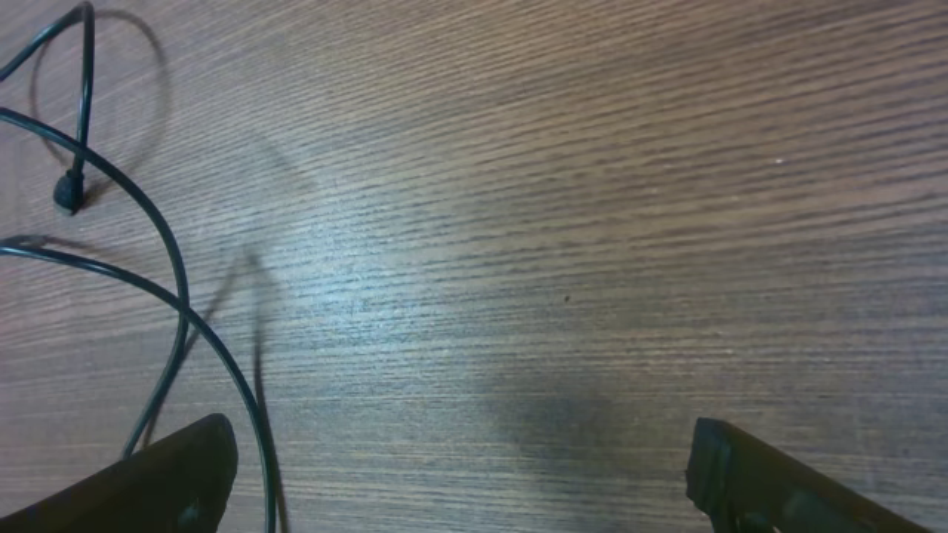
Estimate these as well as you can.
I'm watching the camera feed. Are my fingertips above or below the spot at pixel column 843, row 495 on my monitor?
Above
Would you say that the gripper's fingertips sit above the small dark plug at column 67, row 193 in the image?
No
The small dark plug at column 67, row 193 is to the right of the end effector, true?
No
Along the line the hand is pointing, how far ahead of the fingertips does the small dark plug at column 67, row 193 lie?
Roughly 134 millimetres
